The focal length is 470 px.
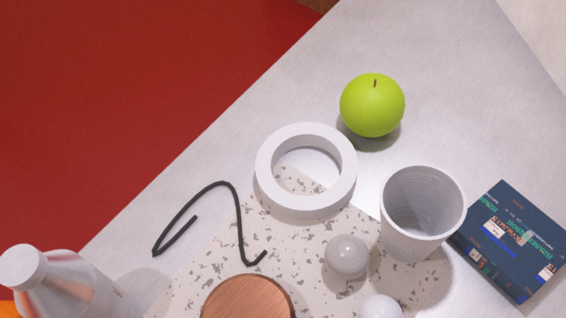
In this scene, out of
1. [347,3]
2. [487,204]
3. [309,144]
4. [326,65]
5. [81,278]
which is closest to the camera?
[81,278]

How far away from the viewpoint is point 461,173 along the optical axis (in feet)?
1.649

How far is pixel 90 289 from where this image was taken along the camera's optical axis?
36.2 centimetres

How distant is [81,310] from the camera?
35.9 centimetres

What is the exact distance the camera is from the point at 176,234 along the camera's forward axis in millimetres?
486

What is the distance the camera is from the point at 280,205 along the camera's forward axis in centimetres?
47.4

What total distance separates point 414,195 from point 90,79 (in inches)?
50.20

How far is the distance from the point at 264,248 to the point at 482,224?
21.1 centimetres

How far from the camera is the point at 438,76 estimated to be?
22.60 inches

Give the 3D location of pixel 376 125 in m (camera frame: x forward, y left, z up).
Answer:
(0.493, -0.098, 0.035)

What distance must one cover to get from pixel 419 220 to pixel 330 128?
136 millimetres

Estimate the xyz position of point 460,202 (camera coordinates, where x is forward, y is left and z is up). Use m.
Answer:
(0.395, -0.150, -0.037)

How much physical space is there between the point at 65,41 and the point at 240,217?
133.9 centimetres

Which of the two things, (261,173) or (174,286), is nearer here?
(174,286)

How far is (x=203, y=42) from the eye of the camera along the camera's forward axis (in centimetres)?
150.5

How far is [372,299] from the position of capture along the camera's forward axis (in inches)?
16.07

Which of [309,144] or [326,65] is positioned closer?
[309,144]

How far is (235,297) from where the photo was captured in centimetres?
41.7

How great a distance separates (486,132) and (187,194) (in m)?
0.340

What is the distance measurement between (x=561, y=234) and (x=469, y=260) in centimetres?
8.4

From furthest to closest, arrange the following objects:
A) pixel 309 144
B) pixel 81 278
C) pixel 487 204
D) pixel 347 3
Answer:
pixel 347 3 > pixel 309 144 > pixel 487 204 > pixel 81 278

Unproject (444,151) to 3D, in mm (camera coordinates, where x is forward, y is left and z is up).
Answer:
(518, -178, 8)
